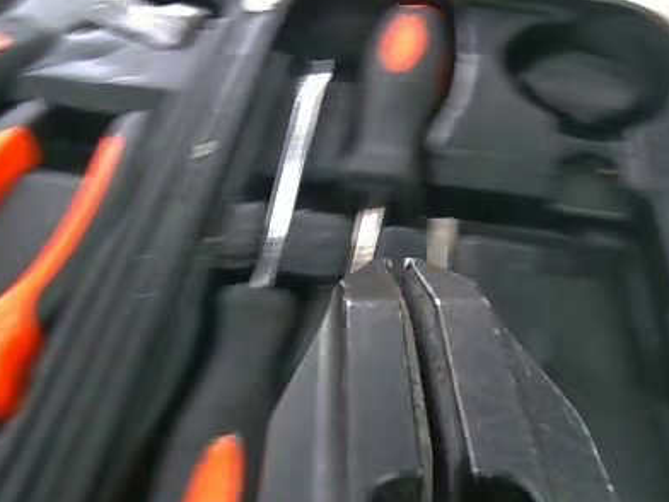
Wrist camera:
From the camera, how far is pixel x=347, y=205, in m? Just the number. 0.177
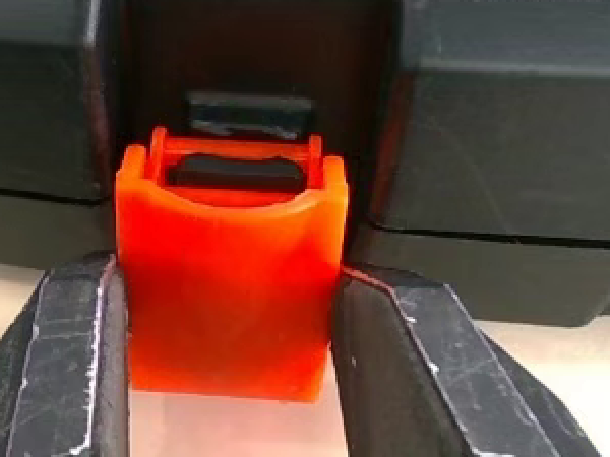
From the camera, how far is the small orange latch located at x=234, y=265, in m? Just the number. 0.101
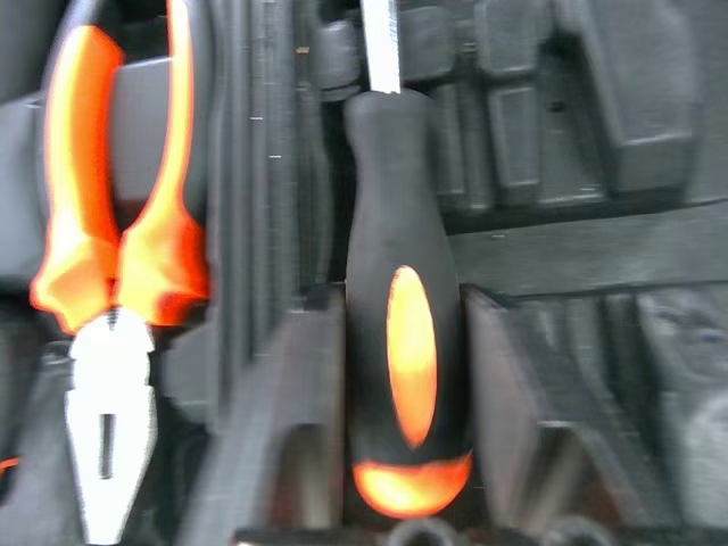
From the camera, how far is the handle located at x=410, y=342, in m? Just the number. 0.075
